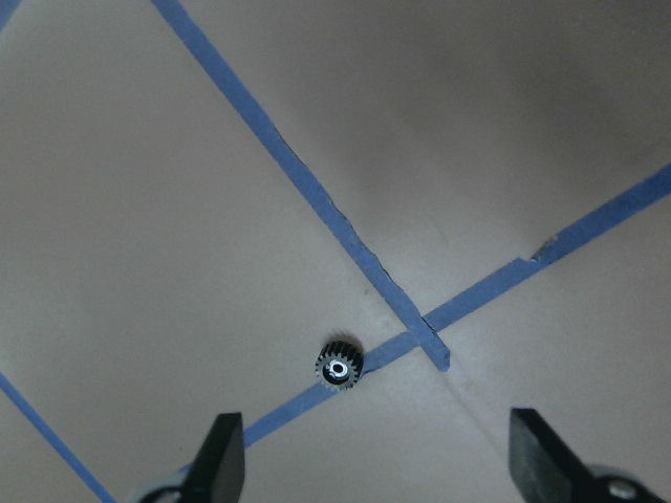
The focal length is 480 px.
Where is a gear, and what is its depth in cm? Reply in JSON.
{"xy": [339, 366], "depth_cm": 23.4}
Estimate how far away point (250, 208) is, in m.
0.227
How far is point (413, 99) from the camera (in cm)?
19.5
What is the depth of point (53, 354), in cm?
28.6
